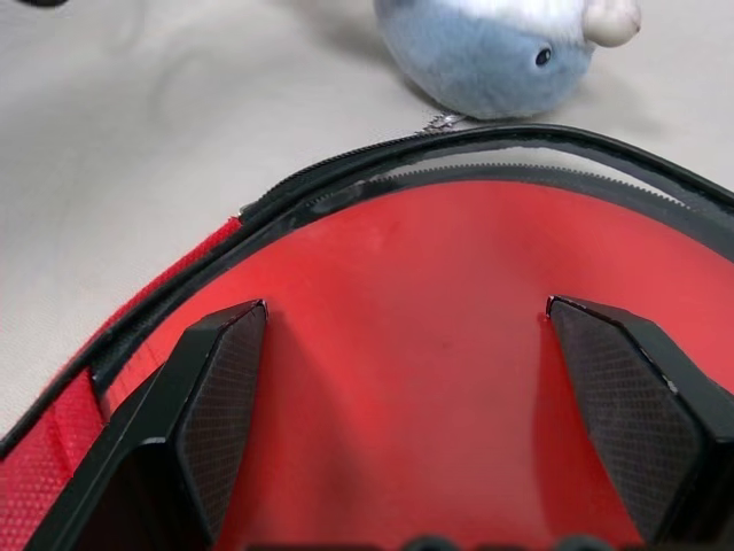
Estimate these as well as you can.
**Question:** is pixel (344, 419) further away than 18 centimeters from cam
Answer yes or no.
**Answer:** no

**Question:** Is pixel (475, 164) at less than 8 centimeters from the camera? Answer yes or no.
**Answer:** no

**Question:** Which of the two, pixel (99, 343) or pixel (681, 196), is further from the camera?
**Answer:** pixel (681, 196)

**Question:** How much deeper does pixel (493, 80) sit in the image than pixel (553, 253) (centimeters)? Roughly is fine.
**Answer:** around 4 centimeters

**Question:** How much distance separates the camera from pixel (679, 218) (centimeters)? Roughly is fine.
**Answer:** around 13 centimeters

